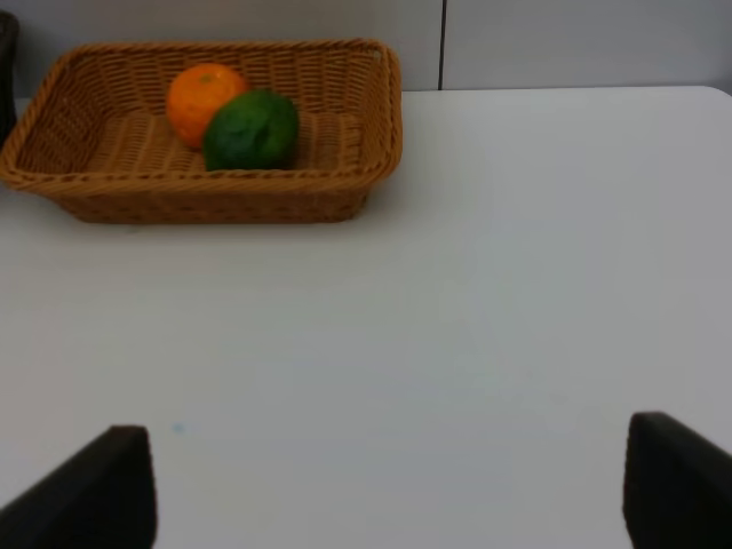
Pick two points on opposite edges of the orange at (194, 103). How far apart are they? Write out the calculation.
Physical size ≈ 6.9 cm
Opposite edges: (174, 129), (225, 66)
Apparent size = √((225 − 174)² + (129 − 66)²) = 81 px
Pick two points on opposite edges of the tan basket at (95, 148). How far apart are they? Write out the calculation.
Physical size ≈ 29.7 cm
Opposite edges: (14, 131), (400, 131)
Apparent size = 400 − 14 = 386 px
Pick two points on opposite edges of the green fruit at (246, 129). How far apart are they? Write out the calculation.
Physical size ≈ 7.0 cm
Opposite edges: (206, 130), (297, 128)
Apparent size = √((297 − 206)² + (130 − 128)²) = 91 px
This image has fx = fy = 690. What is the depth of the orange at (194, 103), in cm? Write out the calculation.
Distance = focal length × physical size ÷ apparent size = 690 × 6.9 ÷ 81 = 58.8 cm
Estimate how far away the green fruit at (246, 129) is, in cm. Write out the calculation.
Distance = focal length × physical size ÷ apparent size = 690 × 7.0 ÷ 91 = 53.1 cm
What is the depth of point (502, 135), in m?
0.625
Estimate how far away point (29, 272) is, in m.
0.526
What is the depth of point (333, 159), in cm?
60.0
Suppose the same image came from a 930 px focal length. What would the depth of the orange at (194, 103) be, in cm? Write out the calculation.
Distance = focal length × physical size ÷ apparent size = 930 × 6.9 ÷ 81 = 79.2 cm
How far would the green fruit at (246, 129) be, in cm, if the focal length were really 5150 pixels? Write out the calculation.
Distance = focal length × physical size ÷ apparent size = 5150 × 7.0 ÷ 91 = 396.2 cm
